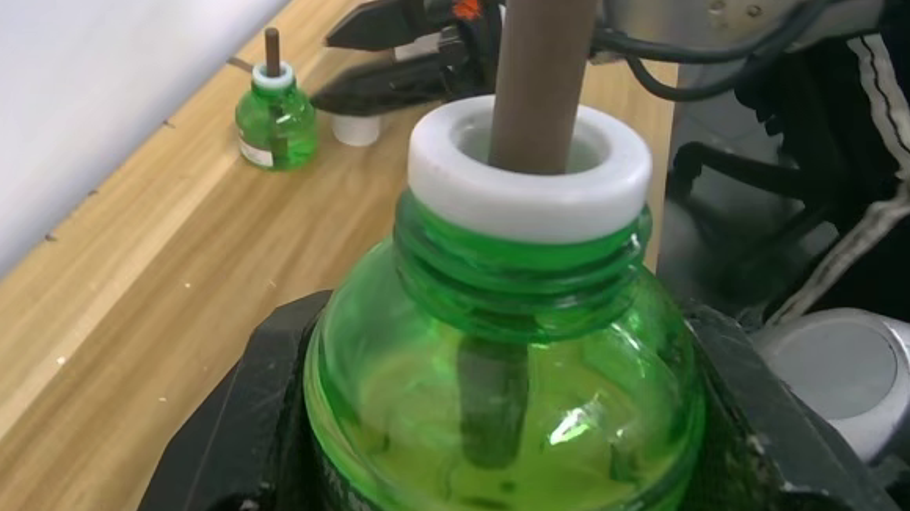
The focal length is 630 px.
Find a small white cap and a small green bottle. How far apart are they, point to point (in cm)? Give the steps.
Small white cap: at (358, 132), depth ≈ 37.3 cm
Small green bottle: at (275, 113), depth ≈ 33.9 cm
Difference across the image ≈ 4.2 cm
Depth difference = 37.3 - 33.9 = 3.4 cm
Total distance = √(difference across the image² + depth difference²) = √(4.2² + 3.4²) = 5.4 cm
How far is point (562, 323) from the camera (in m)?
0.060
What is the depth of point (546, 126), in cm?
6.1
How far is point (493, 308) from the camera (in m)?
0.059
